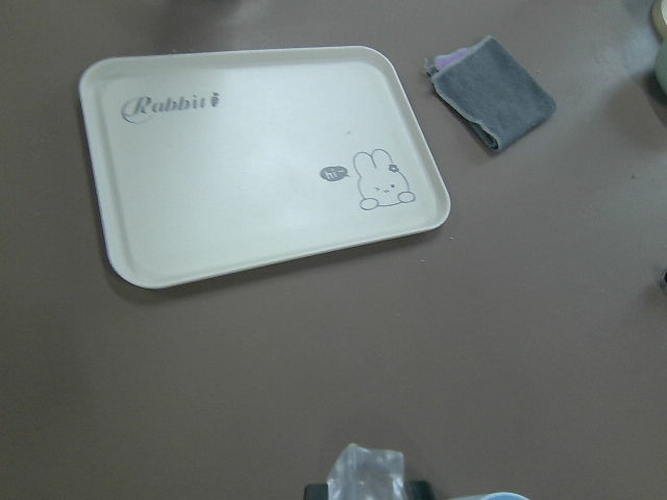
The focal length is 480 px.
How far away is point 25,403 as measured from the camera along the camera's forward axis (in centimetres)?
32.3

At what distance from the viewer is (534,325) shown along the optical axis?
0.459 m

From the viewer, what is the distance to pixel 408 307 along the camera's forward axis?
429 millimetres

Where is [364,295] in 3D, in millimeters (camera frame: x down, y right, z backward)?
(37, 26, -422)

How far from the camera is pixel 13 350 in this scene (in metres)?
0.332

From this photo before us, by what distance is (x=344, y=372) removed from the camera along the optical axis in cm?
39.1

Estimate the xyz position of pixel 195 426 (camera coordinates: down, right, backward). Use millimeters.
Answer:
(124, -99, -346)

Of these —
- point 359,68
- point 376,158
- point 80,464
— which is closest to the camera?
point 80,464

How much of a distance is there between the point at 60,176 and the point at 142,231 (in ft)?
0.262

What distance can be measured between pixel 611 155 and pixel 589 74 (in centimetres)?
12.7

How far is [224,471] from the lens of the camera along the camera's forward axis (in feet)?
1.115

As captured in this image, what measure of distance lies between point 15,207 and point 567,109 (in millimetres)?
593

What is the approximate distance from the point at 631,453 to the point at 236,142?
0.456 metres

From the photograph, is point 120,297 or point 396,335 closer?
point 120,297

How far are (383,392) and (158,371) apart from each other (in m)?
0.174

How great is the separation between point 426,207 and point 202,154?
216mm

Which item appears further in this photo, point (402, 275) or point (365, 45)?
point (365, 45)

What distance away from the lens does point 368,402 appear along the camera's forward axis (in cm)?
38.7

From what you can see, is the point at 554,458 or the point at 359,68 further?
the point at 359,68

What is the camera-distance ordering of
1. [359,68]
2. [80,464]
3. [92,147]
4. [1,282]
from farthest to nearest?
1. [359,68]
2. [92,147]
3. [1,282]
4. [80,464]

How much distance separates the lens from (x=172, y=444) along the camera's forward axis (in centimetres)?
33.7

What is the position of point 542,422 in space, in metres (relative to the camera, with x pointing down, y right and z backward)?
(0.148, 0.182, -0.422)

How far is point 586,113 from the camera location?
1.976 feet
